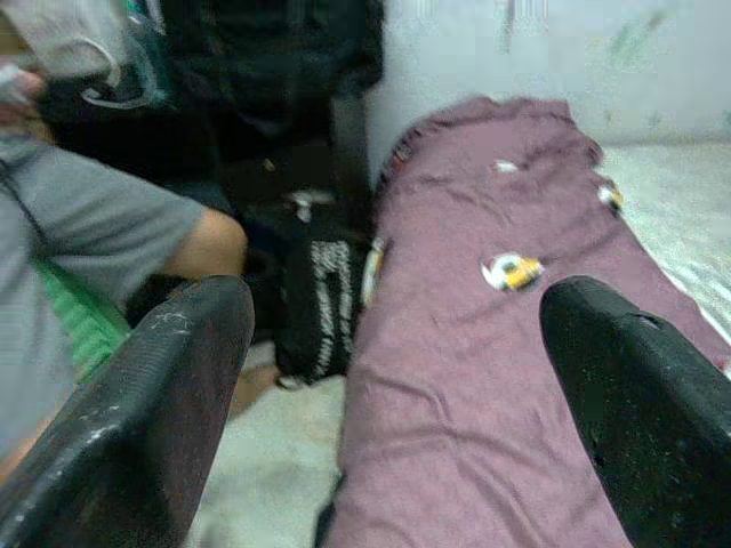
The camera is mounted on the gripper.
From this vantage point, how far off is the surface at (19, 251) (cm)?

The surface at (19, 251) lies at roughly 59.0 centimetres from the camera.

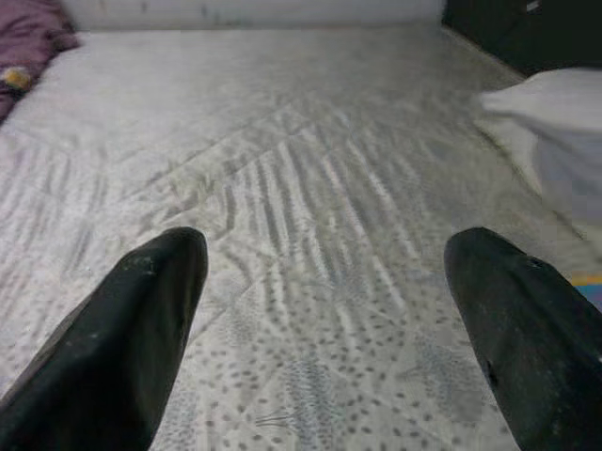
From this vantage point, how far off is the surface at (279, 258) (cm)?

The surface at (279, 258) lies at roughly 52.2 centimetres from the camera.

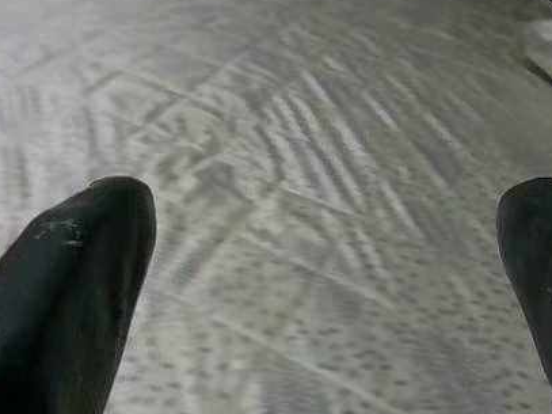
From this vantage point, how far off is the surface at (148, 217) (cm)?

The surface at (148, 217) lies at roughly 10.5 centimetres from the camera.

